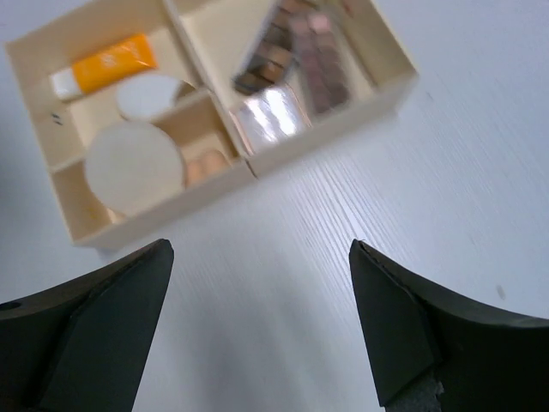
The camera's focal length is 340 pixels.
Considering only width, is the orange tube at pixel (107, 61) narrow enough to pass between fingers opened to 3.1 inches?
Yes.
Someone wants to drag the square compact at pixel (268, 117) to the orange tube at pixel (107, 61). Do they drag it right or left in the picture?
Left.
